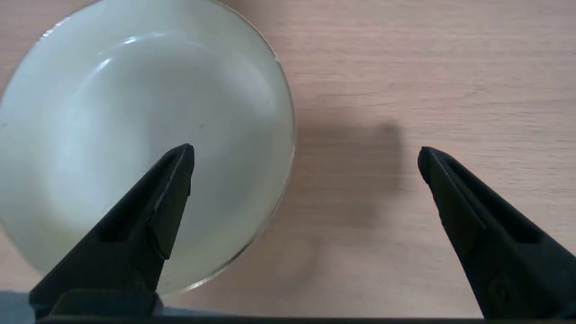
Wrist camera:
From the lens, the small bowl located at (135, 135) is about 0.171 meters away.
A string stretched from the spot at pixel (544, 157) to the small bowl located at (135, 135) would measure 0.223 meters.
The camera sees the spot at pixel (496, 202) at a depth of 0.086 meters.
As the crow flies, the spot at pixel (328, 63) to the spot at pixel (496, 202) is 0.118 meters.
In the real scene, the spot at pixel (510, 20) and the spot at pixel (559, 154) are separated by 0.082 meters, point to point.
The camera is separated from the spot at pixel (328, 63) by 0.174 meters.
